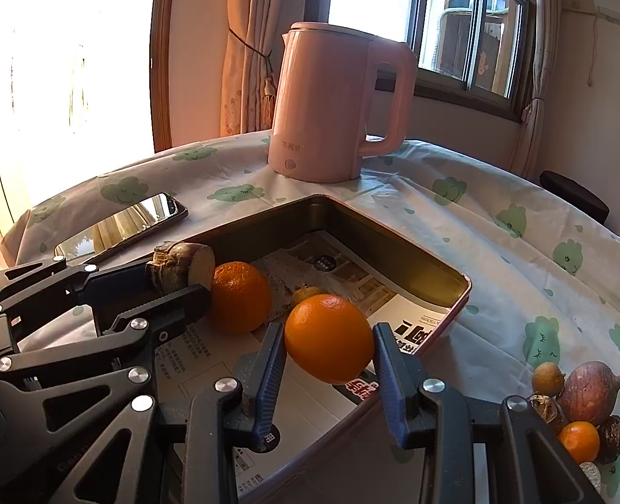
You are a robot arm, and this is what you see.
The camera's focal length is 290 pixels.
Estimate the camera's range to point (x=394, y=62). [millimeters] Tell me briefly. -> It's 287 millimeters away.
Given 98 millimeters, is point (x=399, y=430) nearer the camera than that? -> yes
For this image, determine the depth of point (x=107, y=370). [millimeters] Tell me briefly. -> Close to 77 millimeters.
